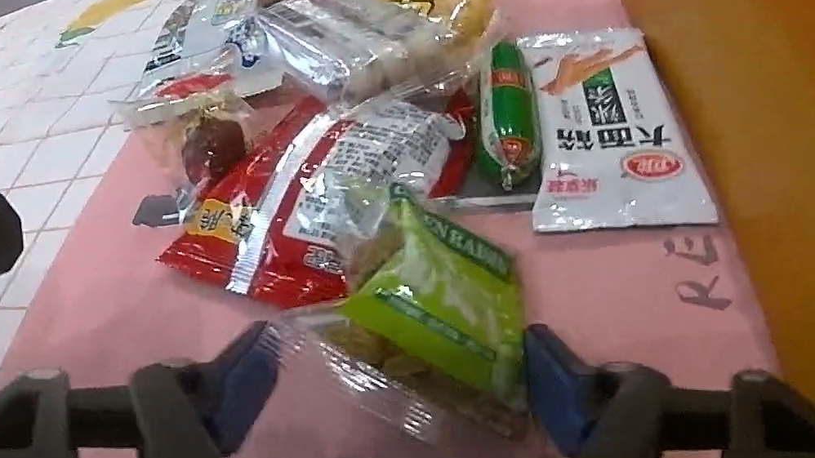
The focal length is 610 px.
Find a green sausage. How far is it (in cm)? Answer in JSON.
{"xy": [503, 113], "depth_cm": 21.5}
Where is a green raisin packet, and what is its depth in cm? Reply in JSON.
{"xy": [435, 292], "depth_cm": 12.2}
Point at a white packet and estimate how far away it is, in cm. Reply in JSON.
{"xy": [614, 139], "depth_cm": 21.0}
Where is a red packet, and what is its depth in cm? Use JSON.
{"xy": [264, 214], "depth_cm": 19.7}
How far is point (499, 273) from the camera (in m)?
0.14
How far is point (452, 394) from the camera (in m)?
0.12
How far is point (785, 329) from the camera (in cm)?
14.1
